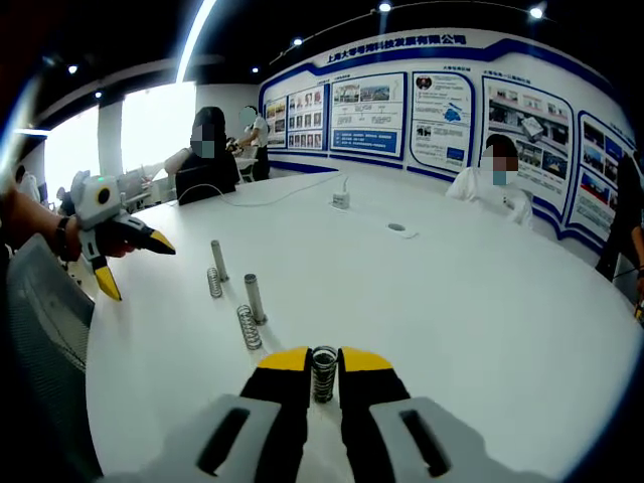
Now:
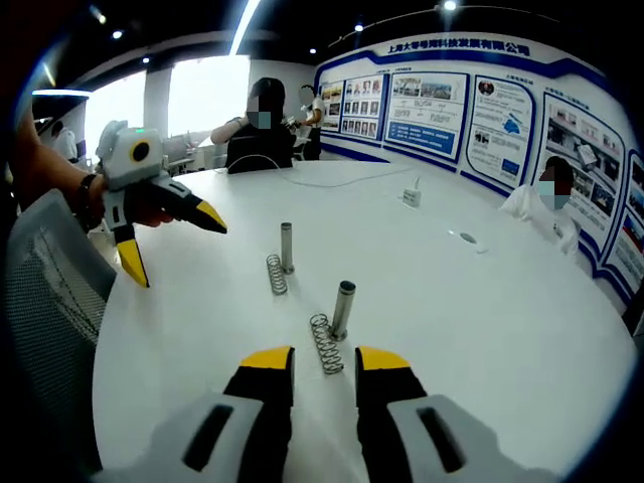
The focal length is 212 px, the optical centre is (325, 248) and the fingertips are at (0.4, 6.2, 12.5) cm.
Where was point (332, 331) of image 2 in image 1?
[254, 317]
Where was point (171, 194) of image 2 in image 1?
[130, 228]
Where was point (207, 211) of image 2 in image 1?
[159, 239]
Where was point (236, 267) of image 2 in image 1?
[187, 280]
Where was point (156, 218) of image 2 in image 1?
[121, 250]
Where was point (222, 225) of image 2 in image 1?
[172, 248]
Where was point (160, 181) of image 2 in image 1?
[121, 218]
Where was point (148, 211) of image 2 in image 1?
[114, 245]
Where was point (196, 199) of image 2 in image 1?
[150, 230]
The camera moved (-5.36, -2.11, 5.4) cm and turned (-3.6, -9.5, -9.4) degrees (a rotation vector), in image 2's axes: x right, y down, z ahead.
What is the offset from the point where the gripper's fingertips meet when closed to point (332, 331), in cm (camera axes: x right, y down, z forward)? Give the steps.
In image 1: (254, 317)
Lens distortion: too large to triangulate
Depth ~ 16.5 cm
Right of the camera ~ 0.6 cm
Down from the camera ~ 6.8 cm
From the fingertips = (right, down, depth) - fingertips = (0.6, 6.8, 16.5) - (0.4, 6.2, 12.5) = (0.2, 0.6, 4.0) cm
Would the fingertips close on that exact spot? no
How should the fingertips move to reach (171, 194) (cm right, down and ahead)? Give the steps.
In image 1: (130, 228)
Lens distortion: too large to triangulate
Depth ~ 19.3 cm
Right of the camera ~ -17.8 cm
Down from the camera ~ -6.3 cm
From the fingertips = (right, down, depth) - fingertips = (-17.8, -6.3, 19.3) - (0.4, 6.2, 12.5) = (-18.2, -12.5, 6.8) cm
Would the fingertips close on that exact spot? no
